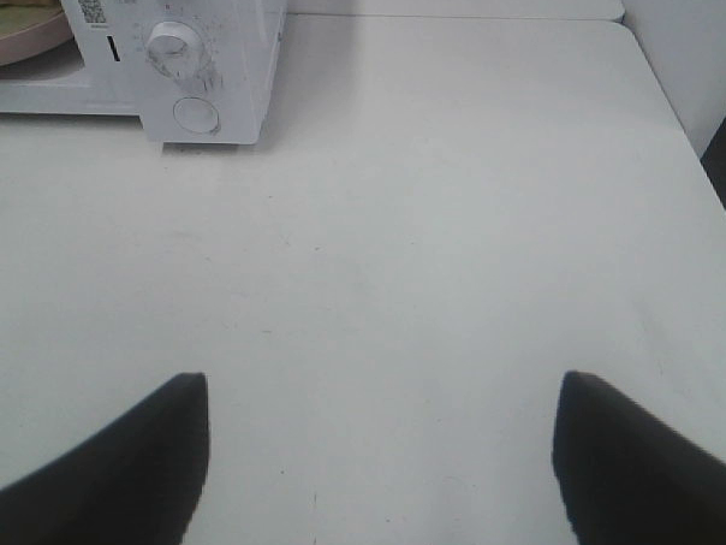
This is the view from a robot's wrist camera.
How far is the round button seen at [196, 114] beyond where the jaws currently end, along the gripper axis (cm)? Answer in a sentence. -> Ignoring sideways offset, the round button seen at [196, 114] is ahead of the fingertips along the gripper's axis by 39.7 cm.
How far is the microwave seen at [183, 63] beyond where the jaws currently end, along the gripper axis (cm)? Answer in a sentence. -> Ignoring sideways offset, the microwave seen at [183, 63] is ahead of the fingertips along the gripper's axis by 35.5 cm.
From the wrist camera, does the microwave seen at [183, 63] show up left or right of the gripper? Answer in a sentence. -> From the hand's current position, the microwave seen at [183, 63] is to the left.
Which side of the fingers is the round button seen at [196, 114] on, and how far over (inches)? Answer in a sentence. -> Measured sideways from the fingers, the position of the round button seen at [196, 114] is 5.6 in left.
